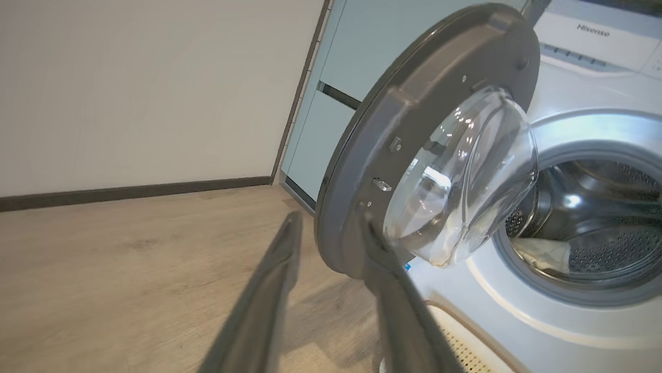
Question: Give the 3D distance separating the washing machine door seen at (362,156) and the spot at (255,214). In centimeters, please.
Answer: 76.2

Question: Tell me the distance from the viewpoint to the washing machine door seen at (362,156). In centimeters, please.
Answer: 26.7

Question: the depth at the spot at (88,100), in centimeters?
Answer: 62.5

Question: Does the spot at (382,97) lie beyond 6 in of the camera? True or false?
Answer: true

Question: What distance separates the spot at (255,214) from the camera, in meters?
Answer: 0.947

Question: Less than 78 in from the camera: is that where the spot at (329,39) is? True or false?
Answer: true

